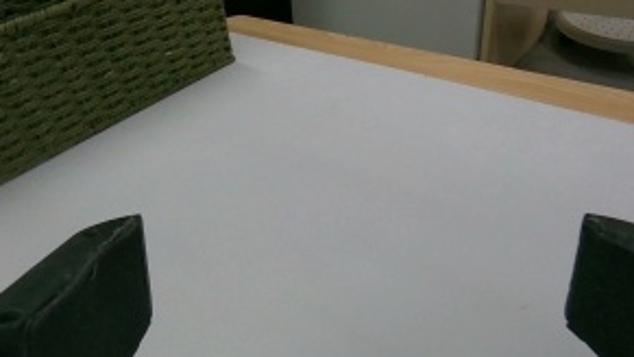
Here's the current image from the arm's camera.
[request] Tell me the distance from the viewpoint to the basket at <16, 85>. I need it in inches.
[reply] 15.8 inches
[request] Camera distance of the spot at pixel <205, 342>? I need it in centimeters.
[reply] 26.3 centimeters
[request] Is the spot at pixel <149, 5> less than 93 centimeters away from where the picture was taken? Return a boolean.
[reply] true
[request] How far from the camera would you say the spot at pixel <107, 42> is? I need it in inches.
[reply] 17.7 inches
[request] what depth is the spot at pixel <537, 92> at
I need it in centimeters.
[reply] 47.1 centimeters
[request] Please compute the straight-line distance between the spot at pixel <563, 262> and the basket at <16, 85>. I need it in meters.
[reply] 0.438 meters
